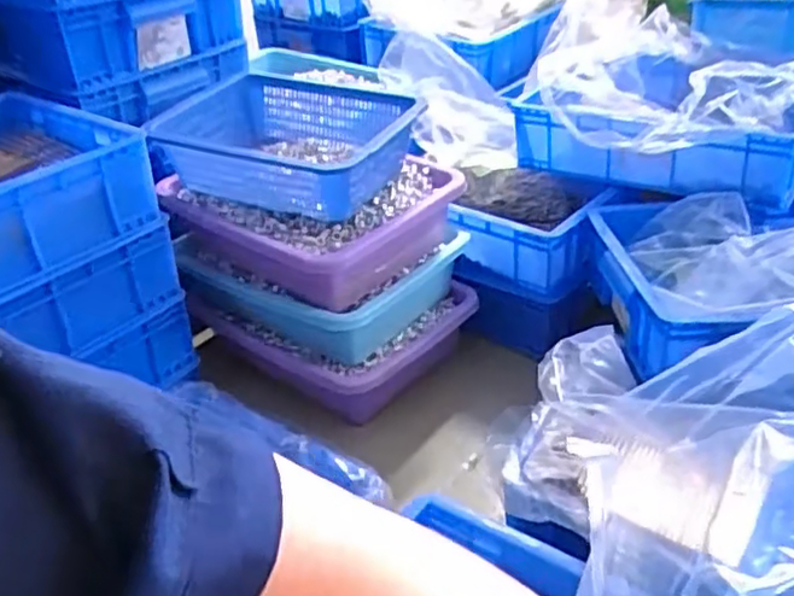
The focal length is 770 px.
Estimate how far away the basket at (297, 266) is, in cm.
107.7
